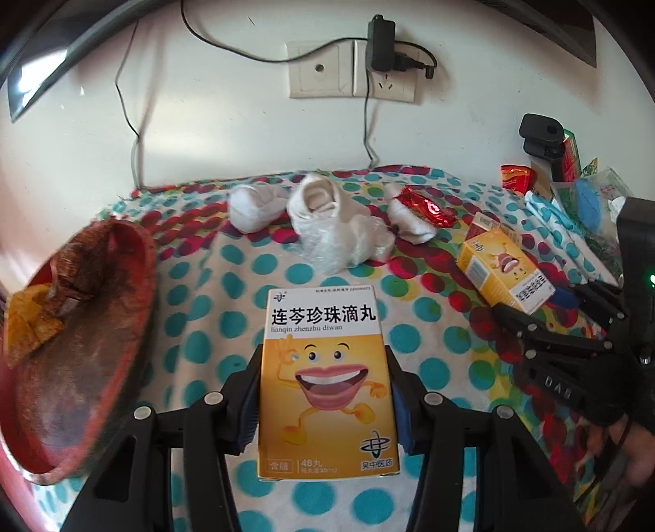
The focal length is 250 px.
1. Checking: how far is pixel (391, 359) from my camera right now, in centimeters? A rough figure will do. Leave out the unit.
10
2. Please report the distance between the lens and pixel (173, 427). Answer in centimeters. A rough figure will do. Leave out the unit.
6
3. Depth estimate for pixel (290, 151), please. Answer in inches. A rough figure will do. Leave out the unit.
13
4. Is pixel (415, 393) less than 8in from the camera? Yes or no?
Yes
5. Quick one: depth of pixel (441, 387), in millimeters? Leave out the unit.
146
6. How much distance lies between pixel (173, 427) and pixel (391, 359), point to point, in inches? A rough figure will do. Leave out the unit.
3
